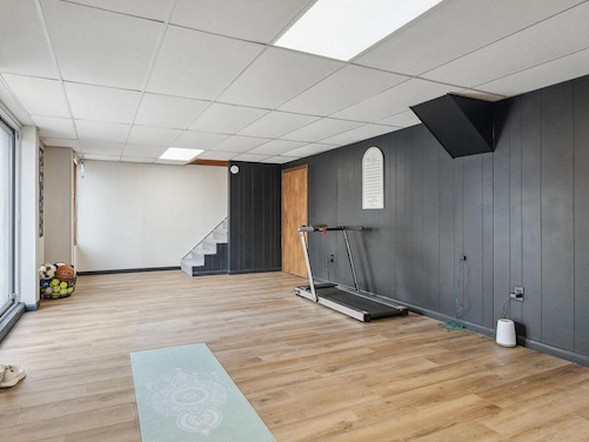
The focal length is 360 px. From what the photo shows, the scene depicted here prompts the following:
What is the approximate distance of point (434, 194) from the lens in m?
4.80

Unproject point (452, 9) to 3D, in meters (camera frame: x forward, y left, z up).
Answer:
(2.19, -0.92, 1.25)

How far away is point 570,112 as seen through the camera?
3451mm

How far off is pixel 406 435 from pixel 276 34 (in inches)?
106

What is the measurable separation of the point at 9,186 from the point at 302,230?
4.12 meters

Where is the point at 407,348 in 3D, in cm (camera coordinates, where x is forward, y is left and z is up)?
(372, -111, -127)

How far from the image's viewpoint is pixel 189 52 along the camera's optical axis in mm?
2626

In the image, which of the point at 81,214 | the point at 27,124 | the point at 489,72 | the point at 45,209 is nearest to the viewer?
the point at 489,72

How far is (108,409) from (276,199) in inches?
252

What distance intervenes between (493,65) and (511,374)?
2550 mm

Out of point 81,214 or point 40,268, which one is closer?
point 40,268

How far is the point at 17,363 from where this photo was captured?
3079 millimetres

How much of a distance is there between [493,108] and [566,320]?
221 centimetres

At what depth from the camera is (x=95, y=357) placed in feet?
10.7

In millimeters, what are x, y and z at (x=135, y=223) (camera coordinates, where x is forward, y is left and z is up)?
(8093, 3674, -63)

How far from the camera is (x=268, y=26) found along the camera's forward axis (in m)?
2.31

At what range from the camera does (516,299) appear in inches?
154

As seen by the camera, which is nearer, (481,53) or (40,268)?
(481,53)

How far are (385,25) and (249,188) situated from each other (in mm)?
6064

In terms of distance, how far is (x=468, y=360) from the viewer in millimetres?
3455

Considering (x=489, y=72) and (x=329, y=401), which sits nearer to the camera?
(x=329, y=401)

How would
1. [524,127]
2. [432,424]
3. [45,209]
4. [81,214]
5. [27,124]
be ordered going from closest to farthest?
[432,424], [524,127], [27,124], [45,209], [81,214]

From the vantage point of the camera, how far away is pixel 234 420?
2.34 meters
